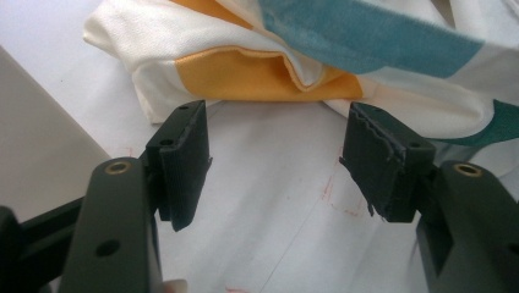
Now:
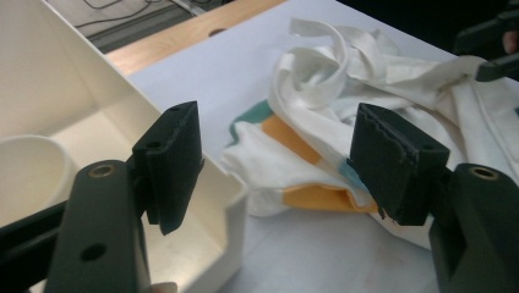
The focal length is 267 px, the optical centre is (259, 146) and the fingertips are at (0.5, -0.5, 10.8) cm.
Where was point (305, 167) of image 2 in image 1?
[209, 21]
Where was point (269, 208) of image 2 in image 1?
[170, 102]
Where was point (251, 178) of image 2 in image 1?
[122, 48]
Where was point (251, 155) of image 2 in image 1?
[119, 11]
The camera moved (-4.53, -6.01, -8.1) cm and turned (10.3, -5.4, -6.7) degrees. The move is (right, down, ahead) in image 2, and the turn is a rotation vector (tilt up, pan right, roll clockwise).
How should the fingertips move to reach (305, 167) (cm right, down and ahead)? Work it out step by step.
In image 1: (209, 21)
Lens distortion: small
With the camera's turn undone = (209, 21) rotated by (-10.3, 5.4, 6.7) degrees = (248, 73)
Shift in y = 73 - 167 = -94 px
Pixels from centre = 73 - 146 = -73 px
Depth = (focal length · move down - pixels from centre · move ahead) / shift = (267 · (-6.01) - (-73) · (-8.1)) / (-94) = (-1604.67 - 591.3) / (-94) = -2195.97 / (-94) = 23.4 cm
Right of the camera = (x - centre x) · depth / focal length = (305 - 259) · 23.4 / 267 = 4.0 cm
Down from the camera = (y - centre y) · depth / focal length = (167 - 146) · 23.4 / 267 = 1.8 cm
Offset = (right, down, depth) - fingertips = (4.0, 1.8, 23.4) - (0.5, -0.5, 10.8) = (3.5, 2.3, 12.6) cm
Is that point where the fingertips would close? no
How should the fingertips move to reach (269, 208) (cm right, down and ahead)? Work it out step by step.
In image 1: (170, 102)
Lens distortion: small
With the camera's turn undone = (170, 102) rotated by (-10.3, 5.4, 6.7) degrees = (201, 143)
Shift in x = 201 - 269 = -68 px
Pixels from centre = 201 - 259 = -58 px
Depth = (focal length · move right - pixels from centre · move ahead) / shift = (267 · (-4.53) - (-58) · (-8.1)) / (-68) = (-1209.51 - 469.8) / (-68) = -1679.31 / (-68) = 24.7 cm
Right of the camera = (x - centre x) · depth / focal length = (269 - 259) · 24.7 / 267 = 0.9 cm
Down from the camera = (y - centre y) · depth / focal length = (208 - 146) · 24.7 / 267 = 5.7 cm
Offset = (right, down, depth) - fingertips = (0.9, 5.7, 24.7) - (0.5, -0.5, 10.8) = (0.4, 6.2, 13.9) cm
Is that point where the fingertips would close? no
